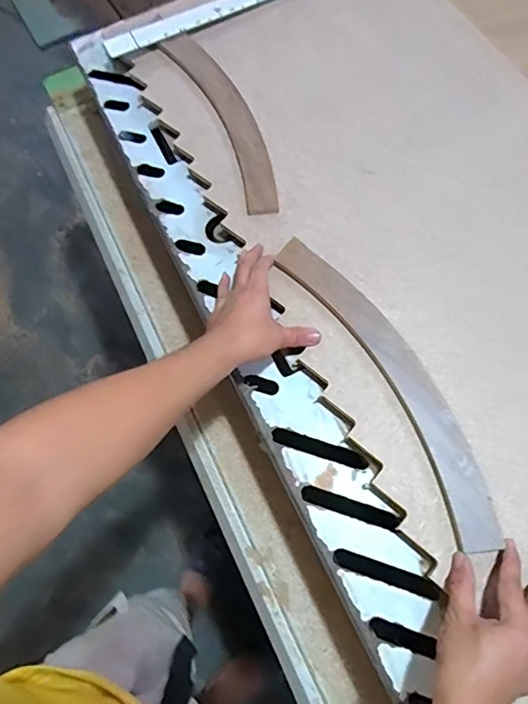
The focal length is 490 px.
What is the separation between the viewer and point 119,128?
82.8 cm

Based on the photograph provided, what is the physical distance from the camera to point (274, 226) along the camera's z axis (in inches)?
27.42

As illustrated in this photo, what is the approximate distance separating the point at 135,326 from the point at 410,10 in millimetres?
692

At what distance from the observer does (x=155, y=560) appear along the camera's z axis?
1.38 meters

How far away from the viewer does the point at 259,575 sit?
2.236 ft

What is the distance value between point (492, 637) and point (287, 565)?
301mm

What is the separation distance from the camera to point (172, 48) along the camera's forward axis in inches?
32.46

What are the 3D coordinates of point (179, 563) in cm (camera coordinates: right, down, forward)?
(-23.9, 60.2, 138.2)

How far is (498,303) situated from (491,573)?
329 millimetres

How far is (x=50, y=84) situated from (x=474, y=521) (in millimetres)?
1128

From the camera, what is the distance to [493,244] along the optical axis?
668mm

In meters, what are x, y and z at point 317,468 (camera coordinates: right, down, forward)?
(0.066, 0.144, 0.604)

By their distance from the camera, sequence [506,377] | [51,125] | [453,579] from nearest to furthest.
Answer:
[453,579], [506,377], [51,125]

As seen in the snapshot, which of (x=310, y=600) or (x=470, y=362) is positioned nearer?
(x=470, y=362)

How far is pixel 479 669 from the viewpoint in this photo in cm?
44.0

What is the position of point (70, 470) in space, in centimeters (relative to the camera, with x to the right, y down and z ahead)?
(-14.8, 9.1, 37.2)

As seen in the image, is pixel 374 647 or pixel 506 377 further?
pixel 506 377

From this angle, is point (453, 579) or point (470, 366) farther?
point (470, 366)

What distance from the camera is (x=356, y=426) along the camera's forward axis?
23.23 inches

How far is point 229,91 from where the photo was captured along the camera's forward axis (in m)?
0.77

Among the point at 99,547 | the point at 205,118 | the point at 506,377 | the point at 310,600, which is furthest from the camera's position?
the point at 99,547

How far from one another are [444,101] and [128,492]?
1263 mm

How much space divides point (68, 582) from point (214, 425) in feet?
3.07
